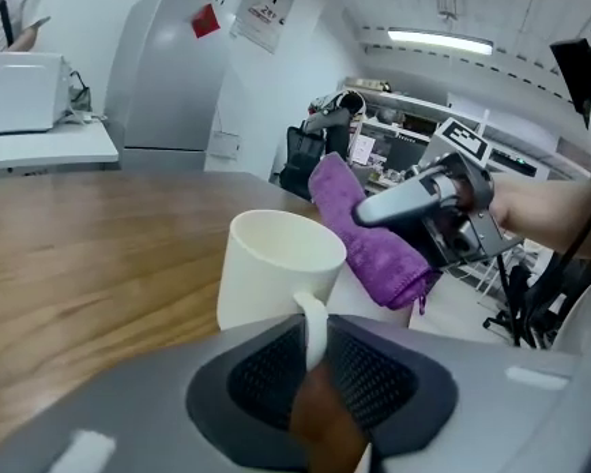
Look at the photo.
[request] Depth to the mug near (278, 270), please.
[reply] The mug near (278, 270) sits about 115 mm away.
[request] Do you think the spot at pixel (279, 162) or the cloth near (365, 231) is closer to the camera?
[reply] Closer: the cloth near (365, 231)
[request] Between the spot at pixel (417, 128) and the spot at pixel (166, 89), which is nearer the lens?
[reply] The spot at pixel (166, 89).
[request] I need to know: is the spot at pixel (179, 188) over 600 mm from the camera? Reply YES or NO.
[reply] NO.
